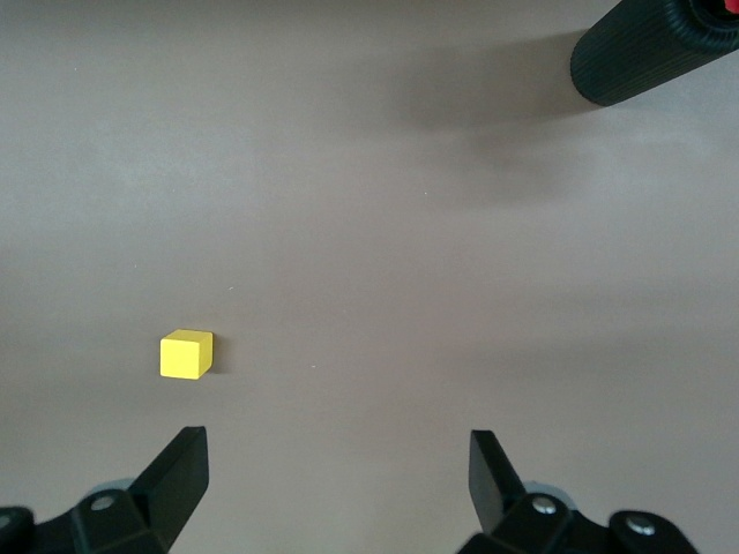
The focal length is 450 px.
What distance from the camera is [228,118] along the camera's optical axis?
0.562 meters

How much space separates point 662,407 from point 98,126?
83.7cm

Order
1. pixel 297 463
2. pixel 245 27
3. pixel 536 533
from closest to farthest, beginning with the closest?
pixel 536 533 < pixel 245 27 < pixel 297 463

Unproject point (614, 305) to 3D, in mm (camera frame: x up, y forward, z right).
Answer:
(-35, 588, 321)

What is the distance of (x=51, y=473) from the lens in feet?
2.103

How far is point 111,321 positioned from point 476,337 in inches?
19.52

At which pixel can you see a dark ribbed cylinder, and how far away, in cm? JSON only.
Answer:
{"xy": [647, 52], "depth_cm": 39.7}

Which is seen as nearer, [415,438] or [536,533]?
[536,533]

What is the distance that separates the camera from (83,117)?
1.853 ft

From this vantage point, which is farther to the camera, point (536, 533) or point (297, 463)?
point (297, 463)

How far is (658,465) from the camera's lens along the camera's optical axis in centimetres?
62.1

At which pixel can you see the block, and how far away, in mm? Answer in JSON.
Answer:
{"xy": [186, 353], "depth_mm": 551}

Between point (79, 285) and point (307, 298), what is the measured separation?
12.24 inches

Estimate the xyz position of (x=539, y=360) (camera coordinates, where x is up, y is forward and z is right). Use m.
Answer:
(-0.111, 0.602, 0.226)

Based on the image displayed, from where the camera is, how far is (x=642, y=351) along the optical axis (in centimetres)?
59.7

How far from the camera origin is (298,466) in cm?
63.2

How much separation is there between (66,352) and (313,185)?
1.362ft

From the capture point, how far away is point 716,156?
0.557 metres

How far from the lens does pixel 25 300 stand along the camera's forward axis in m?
0.603
